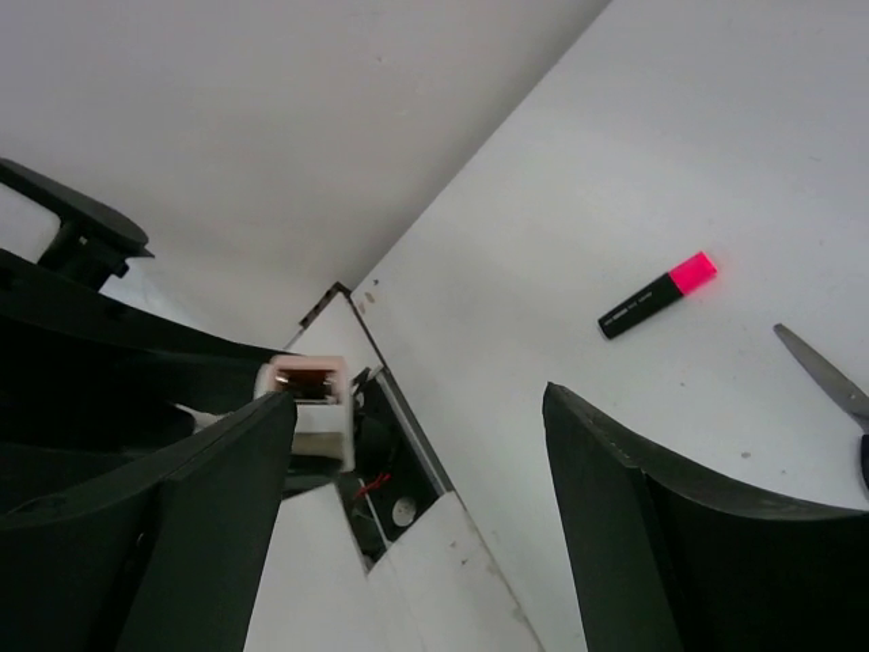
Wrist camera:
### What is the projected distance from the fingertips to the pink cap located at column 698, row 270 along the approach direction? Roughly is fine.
24 centimetres

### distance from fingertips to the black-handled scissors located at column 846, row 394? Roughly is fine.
34 centimetres

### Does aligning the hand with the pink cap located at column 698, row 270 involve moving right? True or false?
true

